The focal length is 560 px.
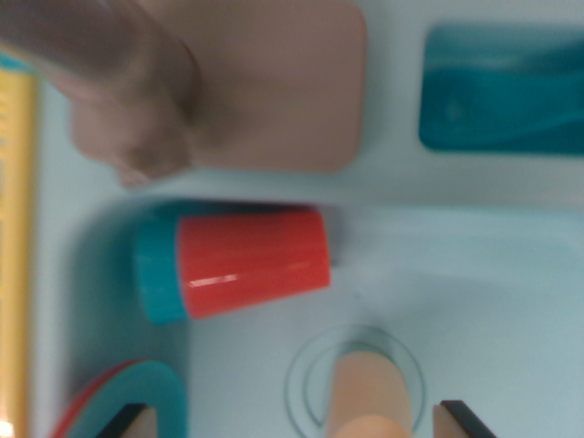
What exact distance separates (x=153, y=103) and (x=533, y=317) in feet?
0.607

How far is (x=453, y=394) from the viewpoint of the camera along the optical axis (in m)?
0.242

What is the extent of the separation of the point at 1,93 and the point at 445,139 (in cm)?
14.6

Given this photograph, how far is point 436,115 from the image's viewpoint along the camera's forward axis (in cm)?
20.4

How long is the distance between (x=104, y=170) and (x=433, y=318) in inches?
5.80

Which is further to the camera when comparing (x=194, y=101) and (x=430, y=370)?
(x=430, y=370)

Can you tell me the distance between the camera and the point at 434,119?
203mm

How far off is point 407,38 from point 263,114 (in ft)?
0.164

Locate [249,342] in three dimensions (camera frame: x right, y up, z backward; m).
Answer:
(-0.020, -0.052, -0.244)

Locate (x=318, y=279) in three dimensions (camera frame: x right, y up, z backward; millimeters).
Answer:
(8, -21, -211)

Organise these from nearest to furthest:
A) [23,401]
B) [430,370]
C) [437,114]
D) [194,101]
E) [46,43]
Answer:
[46,43]
[194,101]
[23,401]
[437,114]
[430,370]

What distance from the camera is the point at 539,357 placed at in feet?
0.782

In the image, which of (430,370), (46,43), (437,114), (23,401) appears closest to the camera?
(46,43)

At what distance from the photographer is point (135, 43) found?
115mm

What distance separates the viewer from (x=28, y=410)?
179mm

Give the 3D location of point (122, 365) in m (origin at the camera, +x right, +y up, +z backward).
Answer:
(-0.061, -0.049, -0.197)

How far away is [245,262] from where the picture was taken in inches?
8.01

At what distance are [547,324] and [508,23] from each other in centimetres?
12.9

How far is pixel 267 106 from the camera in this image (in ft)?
0.515

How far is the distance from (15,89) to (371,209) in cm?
13.9

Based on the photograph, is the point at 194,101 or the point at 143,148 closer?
the point at 143,148

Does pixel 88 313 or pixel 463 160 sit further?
pixel 88 313

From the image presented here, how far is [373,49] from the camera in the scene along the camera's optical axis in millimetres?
167
